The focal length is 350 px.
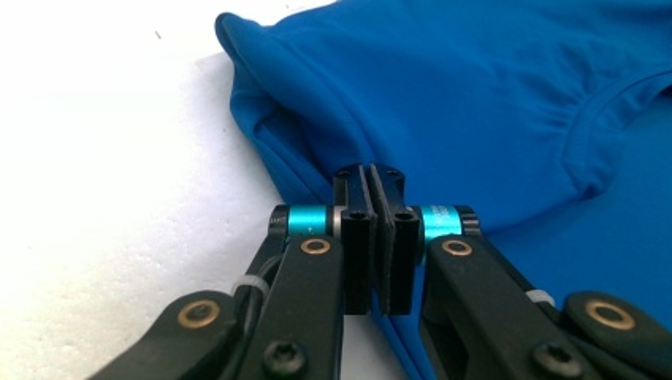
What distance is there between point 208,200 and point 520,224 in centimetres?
11.5

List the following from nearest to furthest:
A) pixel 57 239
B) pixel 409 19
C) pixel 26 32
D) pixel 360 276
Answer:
pixel 360 276 < pixel 57 239 < pixel 26 32 < pixel 409 19

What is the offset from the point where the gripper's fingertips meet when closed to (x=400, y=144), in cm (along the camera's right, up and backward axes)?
(1.5, 2.5, -2.0)

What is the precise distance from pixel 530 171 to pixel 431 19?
98mm

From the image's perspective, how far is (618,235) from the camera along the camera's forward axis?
138 millimetres

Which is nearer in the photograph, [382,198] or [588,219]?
[382,198]

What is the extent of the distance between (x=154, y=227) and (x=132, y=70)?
72mm

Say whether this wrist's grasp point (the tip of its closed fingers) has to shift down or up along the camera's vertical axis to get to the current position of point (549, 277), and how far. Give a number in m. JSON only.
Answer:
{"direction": "down", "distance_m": 0.023}

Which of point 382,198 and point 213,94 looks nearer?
point 382,198

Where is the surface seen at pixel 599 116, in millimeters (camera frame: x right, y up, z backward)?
(136, 38, -176)

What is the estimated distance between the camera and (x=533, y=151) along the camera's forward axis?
15.3 cm

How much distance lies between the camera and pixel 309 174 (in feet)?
0.37

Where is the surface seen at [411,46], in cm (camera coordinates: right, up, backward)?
(3.6, 6.9, -16.6)

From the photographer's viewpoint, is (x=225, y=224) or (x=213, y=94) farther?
(x=213, y=94)

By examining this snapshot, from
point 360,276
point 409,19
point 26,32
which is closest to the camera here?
point 360,276

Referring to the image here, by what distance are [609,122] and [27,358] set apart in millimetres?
251

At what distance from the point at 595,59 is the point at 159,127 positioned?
0.23 metres

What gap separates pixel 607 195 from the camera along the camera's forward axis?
152 millimetres

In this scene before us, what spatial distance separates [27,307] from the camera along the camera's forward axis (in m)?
0.10

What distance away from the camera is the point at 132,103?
133 millimetres

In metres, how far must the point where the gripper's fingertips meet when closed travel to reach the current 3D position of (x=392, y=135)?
0.04

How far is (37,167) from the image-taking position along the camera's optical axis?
0.375ft

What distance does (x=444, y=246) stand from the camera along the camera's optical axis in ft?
0.24

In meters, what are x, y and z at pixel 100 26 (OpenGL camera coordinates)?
(-0.103, 0.072, -0.149)

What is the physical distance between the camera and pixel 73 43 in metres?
0.14

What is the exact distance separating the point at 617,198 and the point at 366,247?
13.9 centimetres

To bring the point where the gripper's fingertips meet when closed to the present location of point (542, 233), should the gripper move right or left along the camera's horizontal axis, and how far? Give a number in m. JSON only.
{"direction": "right", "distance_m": 0.069}
